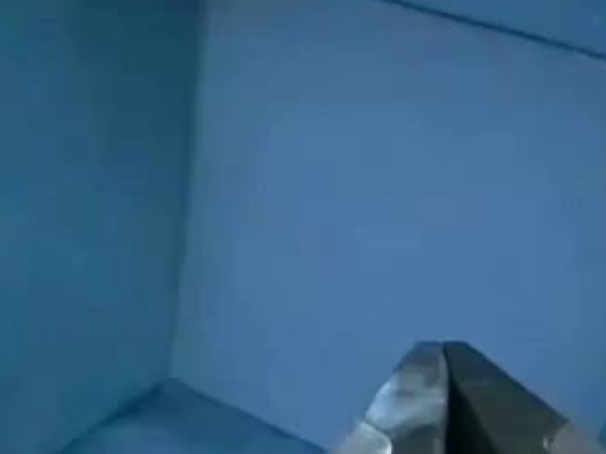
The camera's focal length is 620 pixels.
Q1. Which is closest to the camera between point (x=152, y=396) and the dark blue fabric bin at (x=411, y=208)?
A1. dark blue fabric bin at (x=411, y=208)

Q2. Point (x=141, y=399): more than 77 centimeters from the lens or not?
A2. no

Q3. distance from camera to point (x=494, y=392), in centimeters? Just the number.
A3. 7.7

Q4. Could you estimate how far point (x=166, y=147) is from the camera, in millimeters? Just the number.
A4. 282

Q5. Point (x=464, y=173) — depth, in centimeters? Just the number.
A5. 24.7

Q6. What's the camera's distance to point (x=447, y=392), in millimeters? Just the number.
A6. 79

